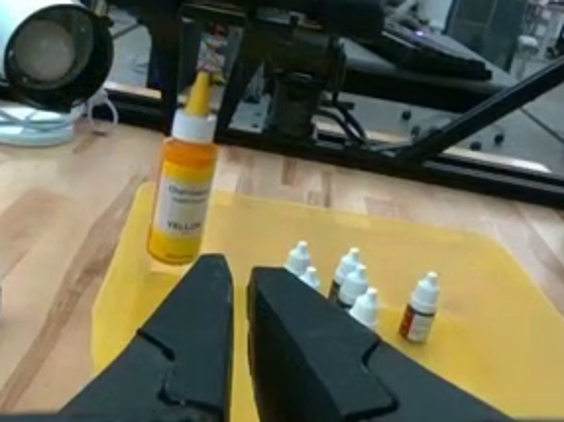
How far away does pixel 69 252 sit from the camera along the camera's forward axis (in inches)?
18.72

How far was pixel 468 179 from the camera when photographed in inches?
30.53

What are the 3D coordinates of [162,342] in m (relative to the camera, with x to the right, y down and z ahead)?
(-0.014, 0.015, 0.073)

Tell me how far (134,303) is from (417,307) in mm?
190

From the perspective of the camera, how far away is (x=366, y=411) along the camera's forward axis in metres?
0.06

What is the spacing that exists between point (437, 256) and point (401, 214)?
0.322 feet

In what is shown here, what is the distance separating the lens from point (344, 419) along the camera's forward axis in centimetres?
6.4

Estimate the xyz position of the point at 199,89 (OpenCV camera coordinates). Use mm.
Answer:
(-51, -75, 385)

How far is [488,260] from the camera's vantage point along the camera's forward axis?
599 mm

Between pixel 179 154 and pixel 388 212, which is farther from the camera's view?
pixel 388 212

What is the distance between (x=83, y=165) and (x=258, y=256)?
0.21m

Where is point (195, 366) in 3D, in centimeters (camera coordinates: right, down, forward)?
(-0.9, 1.6, 6.7)

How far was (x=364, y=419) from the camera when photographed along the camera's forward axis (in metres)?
0.06

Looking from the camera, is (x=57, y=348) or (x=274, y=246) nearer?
(x=57, y=348)

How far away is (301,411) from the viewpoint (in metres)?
0.08

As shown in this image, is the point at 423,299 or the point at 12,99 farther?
the point at 12,99

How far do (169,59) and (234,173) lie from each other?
30.1 centimetres

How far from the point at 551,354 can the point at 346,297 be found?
15.8cm

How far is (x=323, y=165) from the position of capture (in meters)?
0.74

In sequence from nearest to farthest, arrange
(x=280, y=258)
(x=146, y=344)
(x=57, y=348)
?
1. (x=146, y=344)
2. (x=57, y=348)
3. (x=280, y=258)

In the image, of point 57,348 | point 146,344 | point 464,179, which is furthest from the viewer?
point 464,179

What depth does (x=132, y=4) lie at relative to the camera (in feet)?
1.20

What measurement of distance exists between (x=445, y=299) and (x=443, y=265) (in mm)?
57
